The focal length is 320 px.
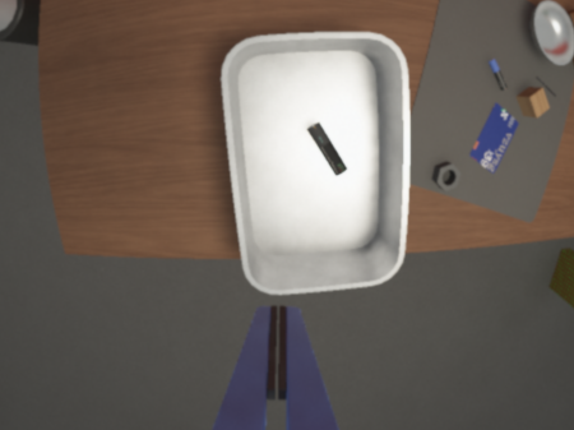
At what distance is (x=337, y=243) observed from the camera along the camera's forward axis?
41.7cm

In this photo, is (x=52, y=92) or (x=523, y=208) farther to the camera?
(x=523, y=208)

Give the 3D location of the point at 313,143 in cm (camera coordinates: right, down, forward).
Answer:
(3.1, -8.3, 37.2)

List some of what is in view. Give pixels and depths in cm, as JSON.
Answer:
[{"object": "bowl", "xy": [552, 32], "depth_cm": 31.4}, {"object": "battery", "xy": [327, 148], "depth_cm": 35.6}, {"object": "card", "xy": [494, 138], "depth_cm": 37.4}, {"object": "nut", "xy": [449, 180], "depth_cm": 38.8}, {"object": "bin", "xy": [294, 176], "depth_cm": 38.5}, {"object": "block", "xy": [532, 101], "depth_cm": 32.6}]

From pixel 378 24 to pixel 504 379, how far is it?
7.799 feet

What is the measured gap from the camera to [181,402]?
5.211 ft

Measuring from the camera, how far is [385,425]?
5.702 feet

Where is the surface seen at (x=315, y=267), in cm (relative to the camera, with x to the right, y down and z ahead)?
(3.4, 6.3, 38.4)

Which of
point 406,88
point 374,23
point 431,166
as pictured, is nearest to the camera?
point 406,88

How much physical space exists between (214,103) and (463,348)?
1815mm

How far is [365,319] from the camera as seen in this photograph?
1.402 meters

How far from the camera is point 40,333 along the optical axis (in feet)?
4.662

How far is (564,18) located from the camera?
28.9 cm

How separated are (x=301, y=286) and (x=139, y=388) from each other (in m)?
1.745

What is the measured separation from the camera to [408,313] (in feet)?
4.605

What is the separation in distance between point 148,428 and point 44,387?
0.813m

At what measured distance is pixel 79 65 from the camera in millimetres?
326

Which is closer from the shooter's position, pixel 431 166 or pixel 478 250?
pixel 431 166
